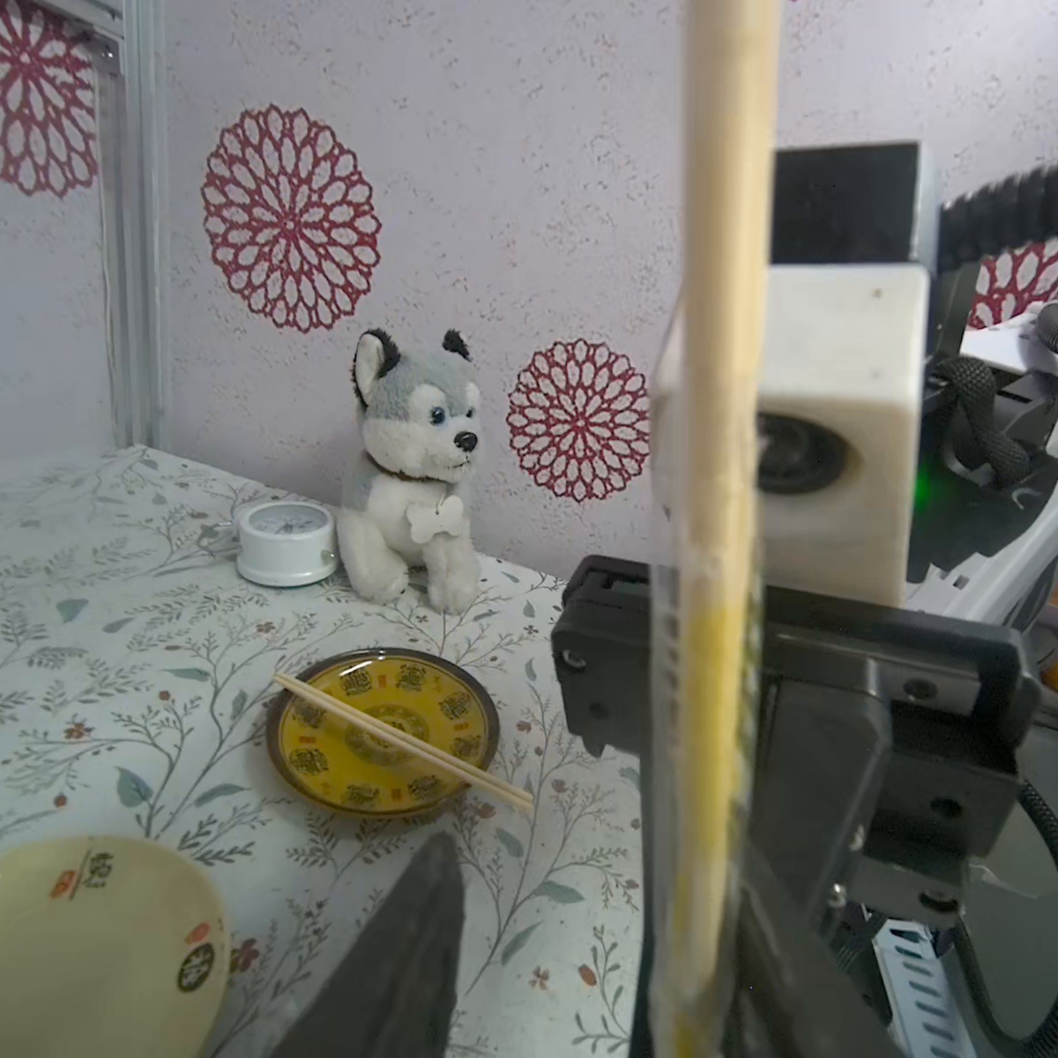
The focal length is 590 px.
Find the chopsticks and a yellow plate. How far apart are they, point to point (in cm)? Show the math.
Chopsticks: pixel (401, 741), depth ≈ 39.7 cm
Yellow plate: pixel (305, 734), depth ≈ 40.6 cm
Offset across the image ≈ 6.8 cm
Depth offset = 40.6 - 39.7 = 0.9 cm
Total distance = √(offset across the image² + depth offset²) = √(6.8² + 0.9²) = 6.9 cm
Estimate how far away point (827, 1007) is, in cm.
5.9
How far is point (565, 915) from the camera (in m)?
0.341
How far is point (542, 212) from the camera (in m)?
0.617
